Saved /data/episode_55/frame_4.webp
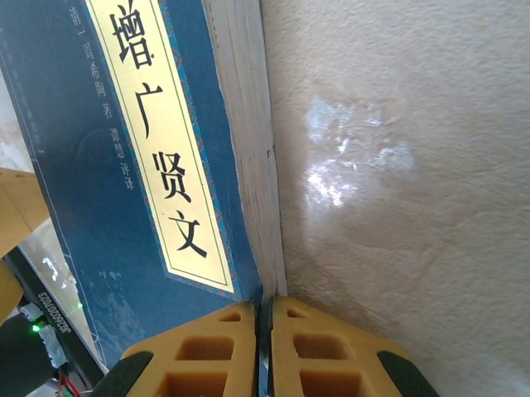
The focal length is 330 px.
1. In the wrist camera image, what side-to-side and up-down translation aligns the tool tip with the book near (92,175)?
left 7 cm and up 2 cm
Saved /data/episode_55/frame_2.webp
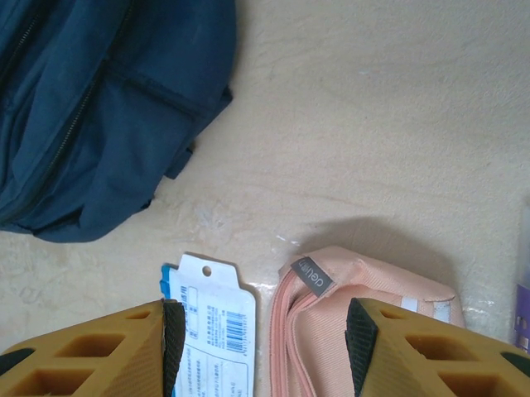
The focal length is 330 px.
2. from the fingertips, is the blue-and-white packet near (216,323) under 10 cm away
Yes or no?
no
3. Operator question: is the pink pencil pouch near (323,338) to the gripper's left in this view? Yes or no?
no
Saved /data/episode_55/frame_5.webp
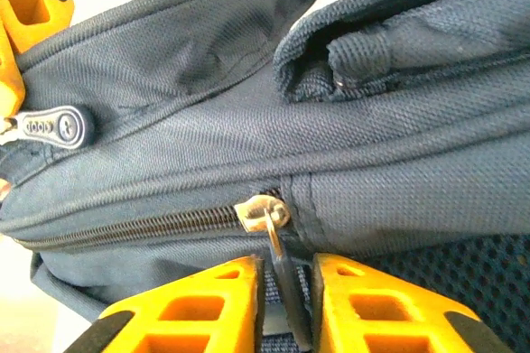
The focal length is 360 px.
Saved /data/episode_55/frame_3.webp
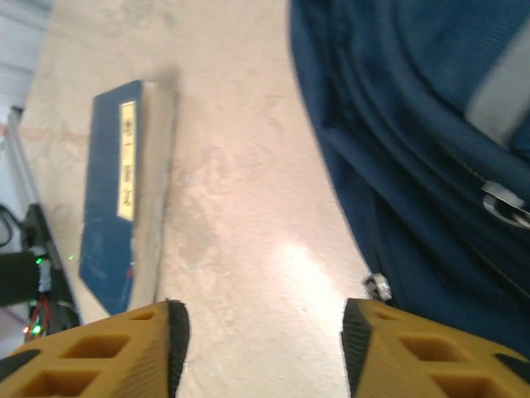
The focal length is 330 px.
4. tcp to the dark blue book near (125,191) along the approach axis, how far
17 cm
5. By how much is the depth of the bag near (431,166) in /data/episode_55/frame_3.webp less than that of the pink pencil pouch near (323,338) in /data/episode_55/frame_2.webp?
10 cm
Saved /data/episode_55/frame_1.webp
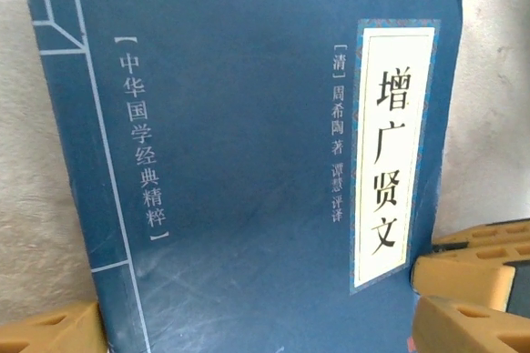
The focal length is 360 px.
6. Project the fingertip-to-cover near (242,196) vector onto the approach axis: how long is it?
2 cm
